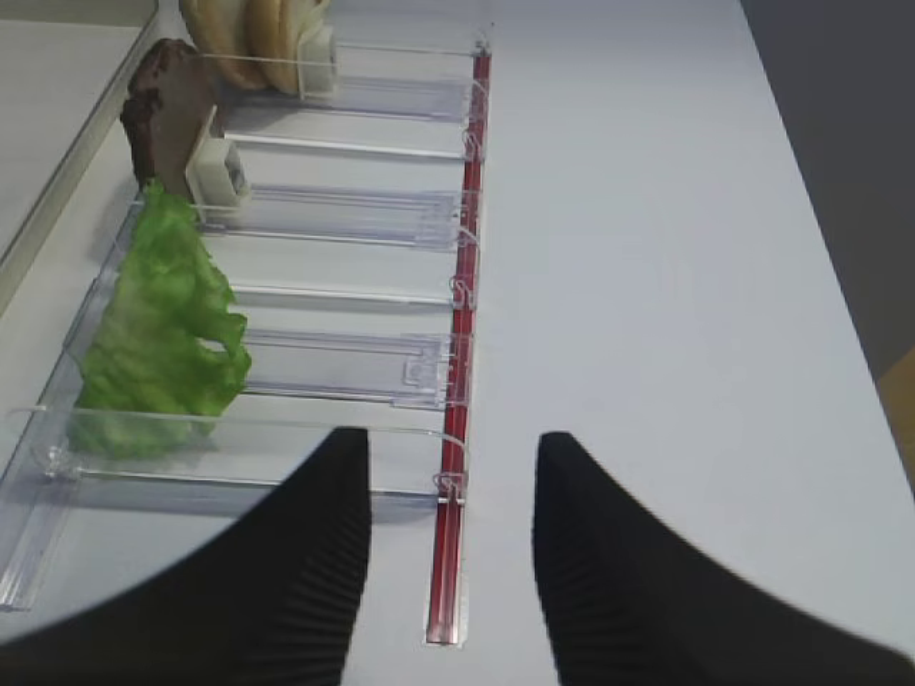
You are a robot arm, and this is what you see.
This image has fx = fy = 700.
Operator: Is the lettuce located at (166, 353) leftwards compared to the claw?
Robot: Yes
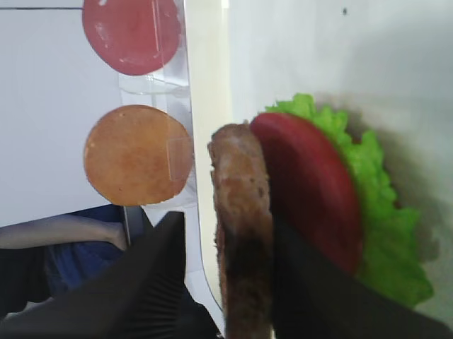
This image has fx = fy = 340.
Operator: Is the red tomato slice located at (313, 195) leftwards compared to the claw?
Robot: No
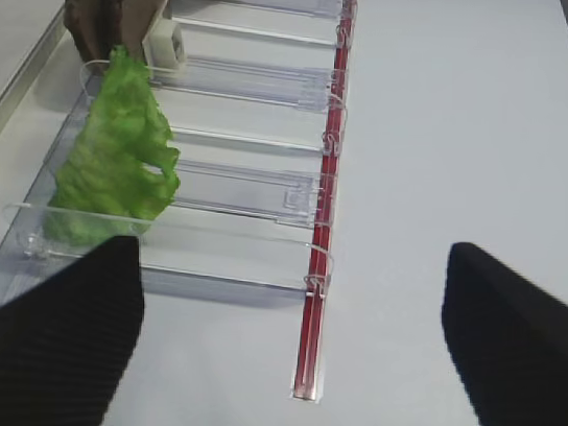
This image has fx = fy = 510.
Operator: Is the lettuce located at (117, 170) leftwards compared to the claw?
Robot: Yes
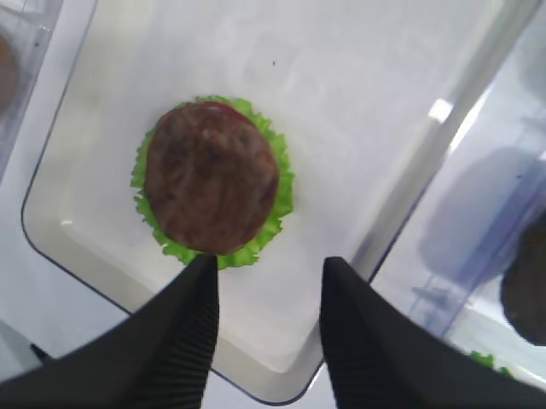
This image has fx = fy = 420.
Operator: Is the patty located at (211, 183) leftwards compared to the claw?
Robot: Yes
